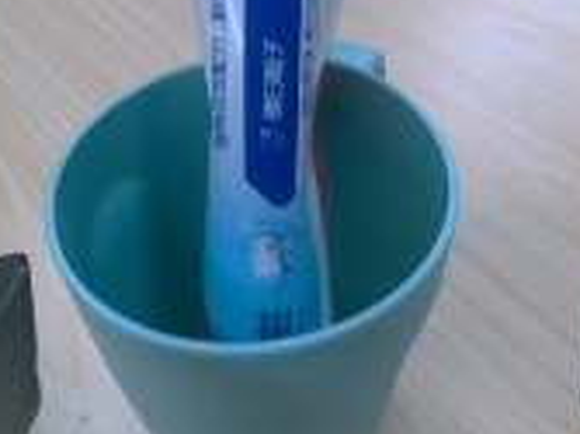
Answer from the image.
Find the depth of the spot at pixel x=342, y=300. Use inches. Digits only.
8.4

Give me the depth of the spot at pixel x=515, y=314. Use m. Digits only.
0.255

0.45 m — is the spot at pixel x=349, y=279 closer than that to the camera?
Yes.

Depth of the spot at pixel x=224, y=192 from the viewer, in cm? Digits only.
15.5

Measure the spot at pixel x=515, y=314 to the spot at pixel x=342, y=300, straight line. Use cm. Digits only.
7.3

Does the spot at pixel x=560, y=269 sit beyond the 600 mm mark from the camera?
No.

